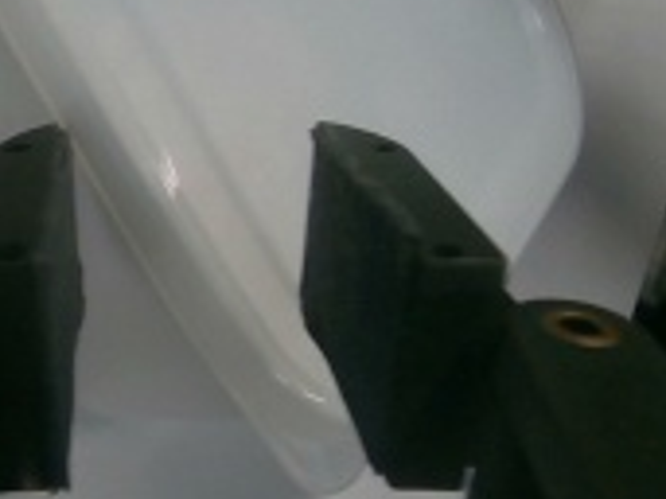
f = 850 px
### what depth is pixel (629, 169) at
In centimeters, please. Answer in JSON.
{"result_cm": 32.2}

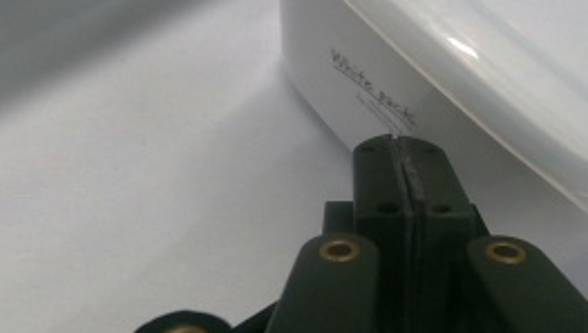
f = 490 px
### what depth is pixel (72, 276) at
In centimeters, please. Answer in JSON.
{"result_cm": 12.3}

